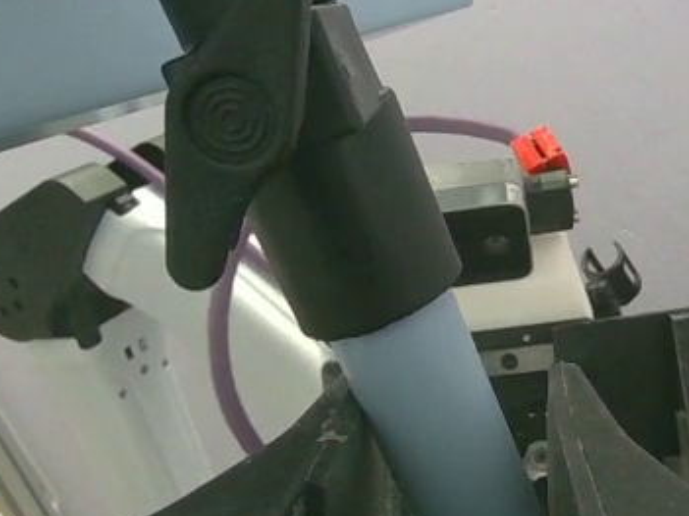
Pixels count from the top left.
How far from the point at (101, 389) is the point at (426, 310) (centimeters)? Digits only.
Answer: 42
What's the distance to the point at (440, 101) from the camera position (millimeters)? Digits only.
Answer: 779
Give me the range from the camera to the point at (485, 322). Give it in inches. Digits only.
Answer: 12
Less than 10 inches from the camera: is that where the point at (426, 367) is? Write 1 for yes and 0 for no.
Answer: 1
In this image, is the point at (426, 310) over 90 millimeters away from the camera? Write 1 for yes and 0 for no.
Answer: 1
